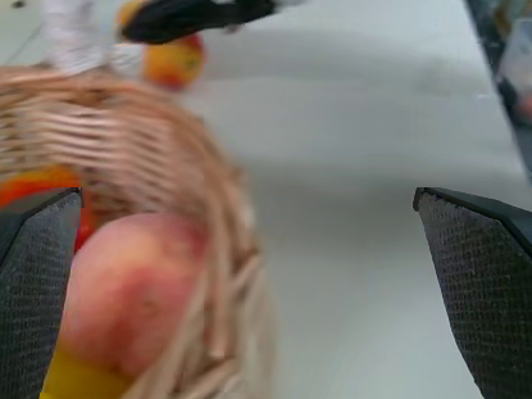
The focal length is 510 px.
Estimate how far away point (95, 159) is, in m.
0.24
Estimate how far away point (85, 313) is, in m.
0.18
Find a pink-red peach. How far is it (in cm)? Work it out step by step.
Position in the image: (132, 289)
Endpoints: (92, 363), (161, 214)
Size in pixels = sqrt((161 - 92)^2 + (363 - 214)^2) = 164 px
Actual size ≈ 5.9 cm
Distance = focal length * actual size / size in pixels = 510 * 5.9 / 164 = 18.3 cm
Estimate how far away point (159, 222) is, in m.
0.19
